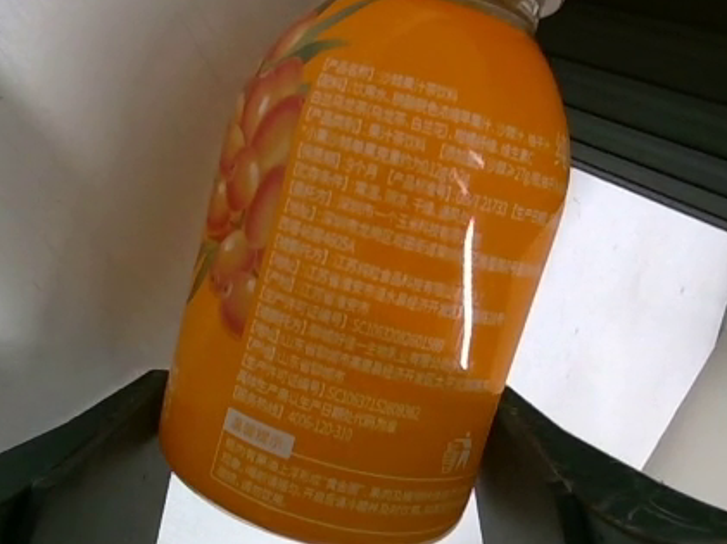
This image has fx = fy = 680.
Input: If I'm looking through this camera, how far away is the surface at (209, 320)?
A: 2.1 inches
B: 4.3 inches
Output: B
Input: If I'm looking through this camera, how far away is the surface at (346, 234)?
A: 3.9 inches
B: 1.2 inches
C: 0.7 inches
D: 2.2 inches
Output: A
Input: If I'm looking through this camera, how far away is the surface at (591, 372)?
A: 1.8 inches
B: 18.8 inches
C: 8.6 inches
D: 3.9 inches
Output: B
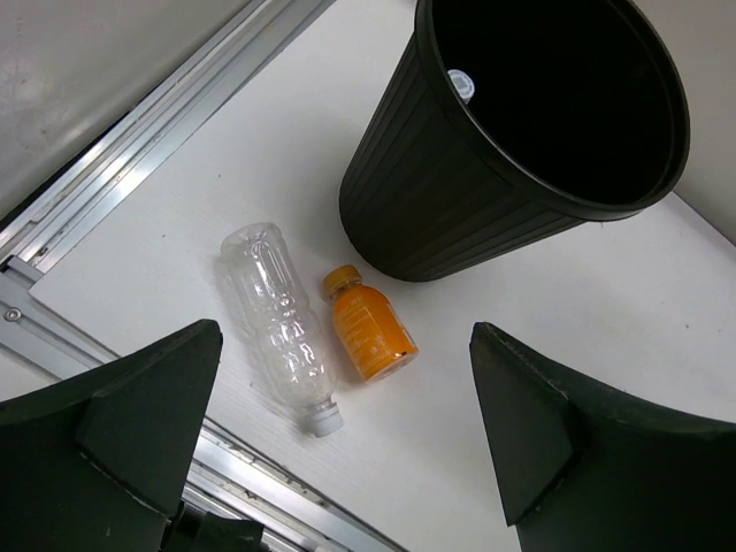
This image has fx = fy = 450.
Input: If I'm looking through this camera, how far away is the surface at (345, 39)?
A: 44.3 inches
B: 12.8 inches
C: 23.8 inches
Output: C
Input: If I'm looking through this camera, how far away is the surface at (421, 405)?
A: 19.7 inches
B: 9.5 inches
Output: A
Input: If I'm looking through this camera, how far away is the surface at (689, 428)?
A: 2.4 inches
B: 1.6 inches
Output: A
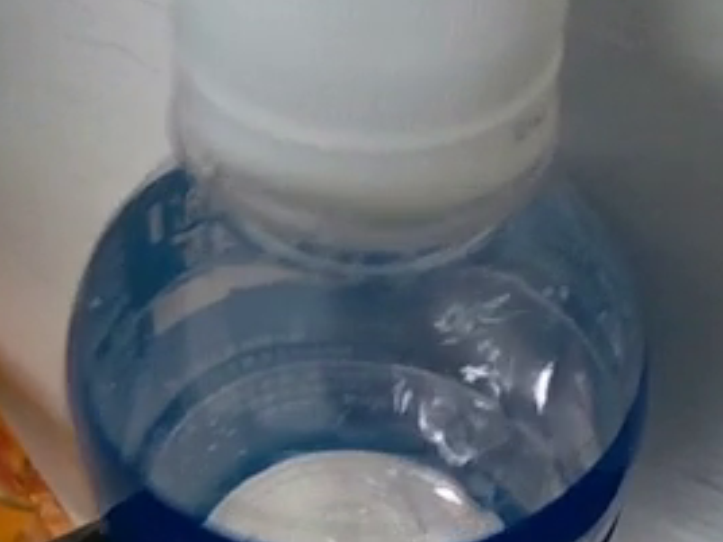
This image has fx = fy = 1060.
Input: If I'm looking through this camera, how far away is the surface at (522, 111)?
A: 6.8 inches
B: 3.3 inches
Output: B
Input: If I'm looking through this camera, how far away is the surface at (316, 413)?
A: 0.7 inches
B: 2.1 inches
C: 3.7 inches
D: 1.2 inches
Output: C
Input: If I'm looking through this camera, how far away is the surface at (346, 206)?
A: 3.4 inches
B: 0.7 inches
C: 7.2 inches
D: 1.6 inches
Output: A
